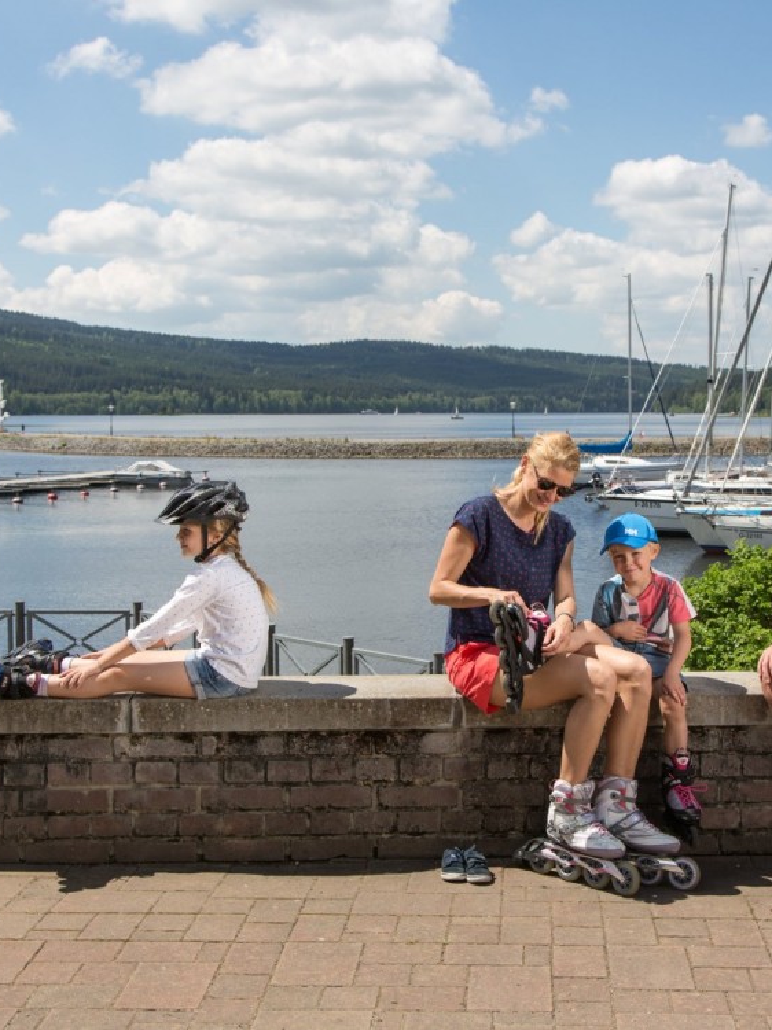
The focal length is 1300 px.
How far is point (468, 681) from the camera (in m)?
5.449
